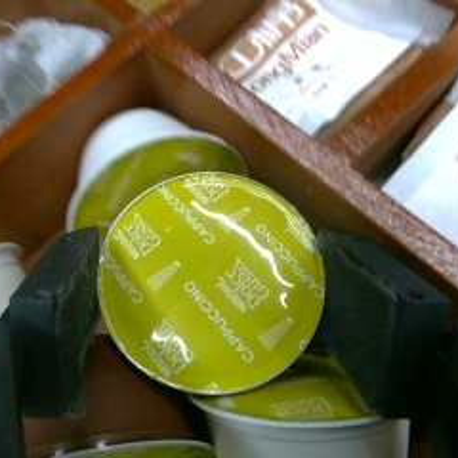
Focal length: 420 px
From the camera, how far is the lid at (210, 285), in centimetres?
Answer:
It's 9.1 centimetres away.
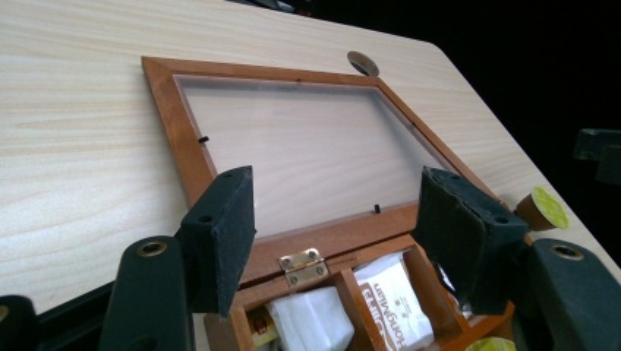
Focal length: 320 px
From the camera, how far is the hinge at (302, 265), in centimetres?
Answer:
It's 16.2 centimetres away.
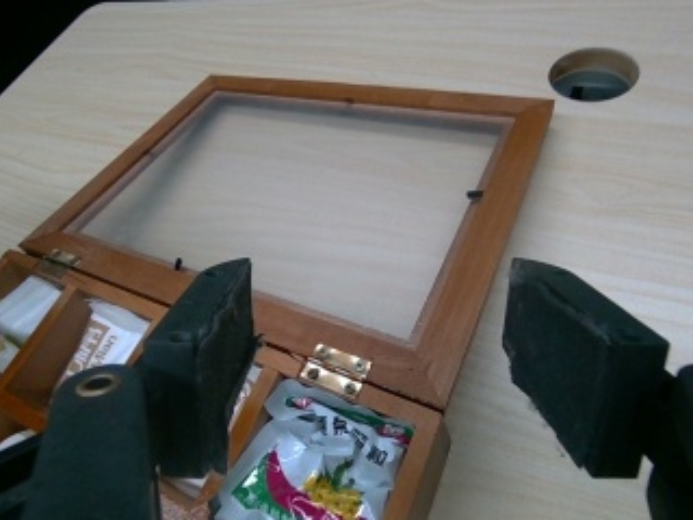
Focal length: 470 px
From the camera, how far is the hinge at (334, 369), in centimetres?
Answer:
It's 17.8 centimetres away.
